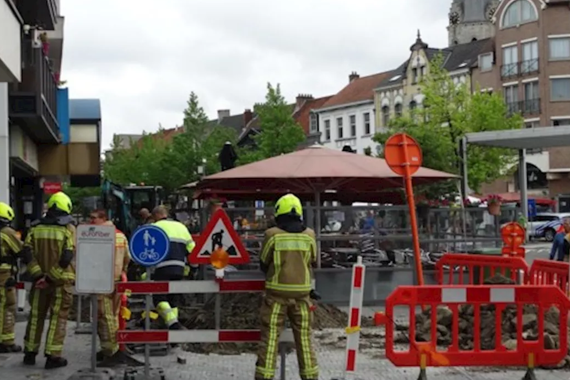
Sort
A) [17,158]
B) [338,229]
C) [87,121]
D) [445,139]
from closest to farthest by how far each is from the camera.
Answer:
[338,229] < [17,158] < [87,121] < [445,139]

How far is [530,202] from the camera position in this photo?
56.6m

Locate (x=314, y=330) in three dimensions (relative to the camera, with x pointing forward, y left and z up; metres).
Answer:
(12.91, -0.38, -1.81)

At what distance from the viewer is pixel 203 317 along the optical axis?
41.5ft

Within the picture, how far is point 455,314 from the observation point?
31.0 feet

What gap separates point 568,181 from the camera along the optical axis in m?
65.3

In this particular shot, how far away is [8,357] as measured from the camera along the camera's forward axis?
10864mm

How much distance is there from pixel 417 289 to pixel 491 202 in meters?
7.82

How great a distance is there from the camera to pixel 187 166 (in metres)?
59.5

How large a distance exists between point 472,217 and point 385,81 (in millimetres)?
63219

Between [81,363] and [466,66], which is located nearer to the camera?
[81,363]

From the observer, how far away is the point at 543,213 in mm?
56221

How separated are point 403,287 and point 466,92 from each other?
42667mm

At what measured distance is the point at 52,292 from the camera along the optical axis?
1017cm

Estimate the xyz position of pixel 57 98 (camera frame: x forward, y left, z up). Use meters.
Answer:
(26.46, 6.05, 2.42)

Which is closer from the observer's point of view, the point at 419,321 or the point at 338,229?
the point at 419,321

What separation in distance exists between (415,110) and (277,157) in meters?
32.6

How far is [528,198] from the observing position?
62.1 meters

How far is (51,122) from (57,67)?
15.3 meters

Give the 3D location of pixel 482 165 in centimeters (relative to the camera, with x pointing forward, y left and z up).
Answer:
(4972, -979, 122)

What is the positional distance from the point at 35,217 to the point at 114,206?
3700 mm

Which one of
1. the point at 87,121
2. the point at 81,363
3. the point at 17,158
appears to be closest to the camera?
the point at 81,363

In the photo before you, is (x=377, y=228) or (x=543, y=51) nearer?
(x=377, y=228)
